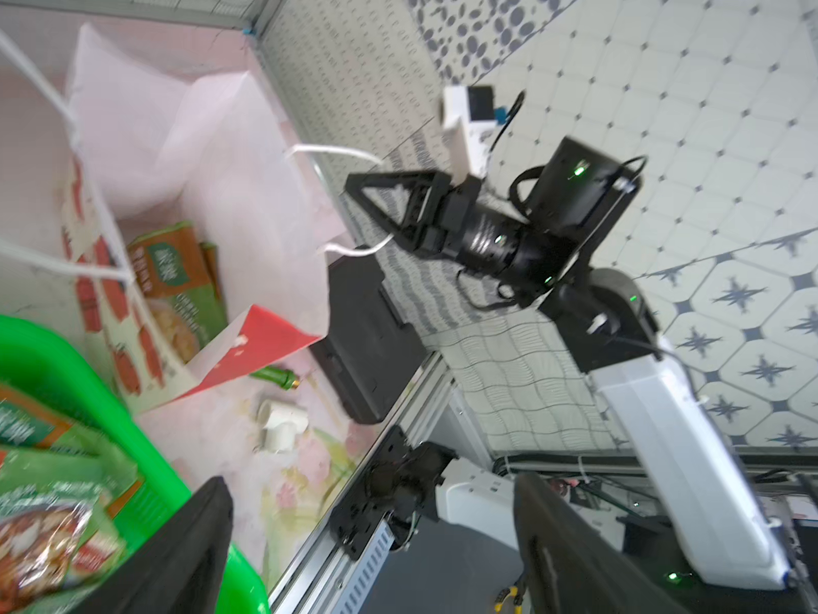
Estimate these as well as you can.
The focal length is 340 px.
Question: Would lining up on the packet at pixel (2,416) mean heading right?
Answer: No.

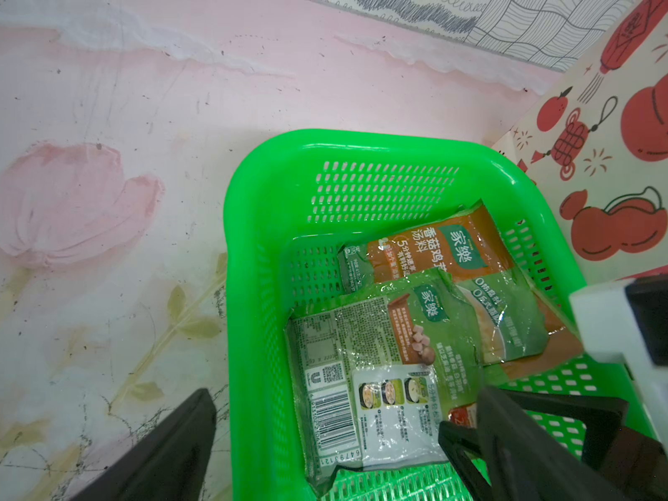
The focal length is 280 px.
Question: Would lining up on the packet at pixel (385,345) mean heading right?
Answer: Yes.

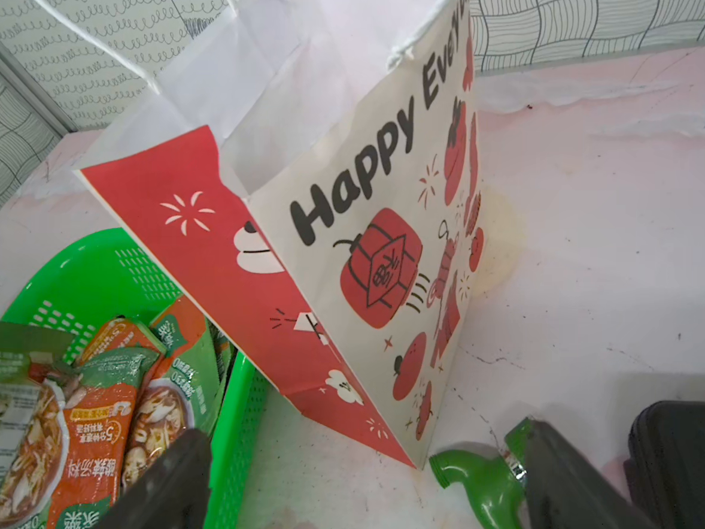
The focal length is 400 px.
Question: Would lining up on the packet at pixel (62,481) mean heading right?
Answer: No.

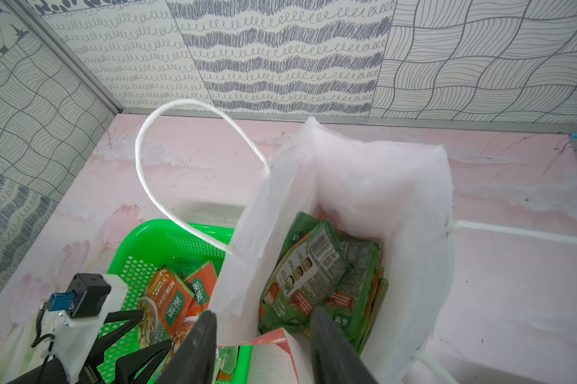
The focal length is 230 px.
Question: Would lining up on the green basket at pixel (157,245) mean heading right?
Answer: No.

